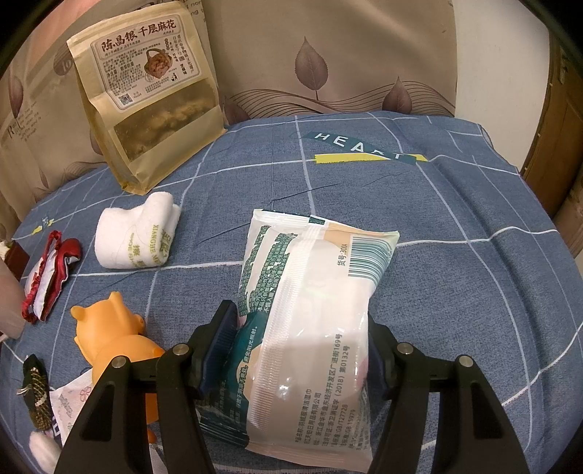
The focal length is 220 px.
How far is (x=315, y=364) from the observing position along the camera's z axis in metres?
0.076

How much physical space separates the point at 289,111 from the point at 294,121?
0.161 ft

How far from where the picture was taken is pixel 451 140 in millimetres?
251

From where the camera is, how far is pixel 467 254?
13.1 centimetres

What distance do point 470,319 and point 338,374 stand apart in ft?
0.320

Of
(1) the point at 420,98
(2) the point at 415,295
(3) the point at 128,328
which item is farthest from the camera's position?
(1) the point at 420,98

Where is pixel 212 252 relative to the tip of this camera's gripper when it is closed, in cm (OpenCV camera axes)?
(-5.7, -3.3, 2.4)

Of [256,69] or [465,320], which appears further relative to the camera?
[256,69]

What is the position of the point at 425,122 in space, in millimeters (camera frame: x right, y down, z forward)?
(225, -208, 283)

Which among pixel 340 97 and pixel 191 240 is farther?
pixel 340 97

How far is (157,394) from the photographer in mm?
49

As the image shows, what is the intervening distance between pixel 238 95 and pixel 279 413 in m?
0.392

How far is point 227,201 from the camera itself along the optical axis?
0.190 metres

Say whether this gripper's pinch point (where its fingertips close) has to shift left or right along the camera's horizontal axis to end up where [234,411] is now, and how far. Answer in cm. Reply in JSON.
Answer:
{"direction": "left", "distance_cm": 2.4}

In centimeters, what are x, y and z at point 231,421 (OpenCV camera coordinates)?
(-2.4, 7.1, 6.9)

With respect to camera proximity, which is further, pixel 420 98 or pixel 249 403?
pixel 420 98

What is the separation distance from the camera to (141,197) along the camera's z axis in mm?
219

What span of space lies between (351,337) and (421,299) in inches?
2.58

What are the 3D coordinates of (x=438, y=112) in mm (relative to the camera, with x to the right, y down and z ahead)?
(275, -252, 293)

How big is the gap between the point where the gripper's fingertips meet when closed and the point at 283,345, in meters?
0.048

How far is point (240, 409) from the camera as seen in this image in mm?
70

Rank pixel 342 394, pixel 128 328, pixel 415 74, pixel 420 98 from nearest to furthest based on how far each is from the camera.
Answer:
pixel 342 394 → pixel 128 328 → pixel 415 74 → pixel 420 98

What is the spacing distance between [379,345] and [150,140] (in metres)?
0.285

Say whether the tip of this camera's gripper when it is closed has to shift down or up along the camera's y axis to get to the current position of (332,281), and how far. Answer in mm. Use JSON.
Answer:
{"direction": "up", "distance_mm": 22}

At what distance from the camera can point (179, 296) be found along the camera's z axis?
0.435 ft

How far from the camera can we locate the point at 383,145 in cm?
23.5

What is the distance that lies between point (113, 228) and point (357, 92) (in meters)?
0.386
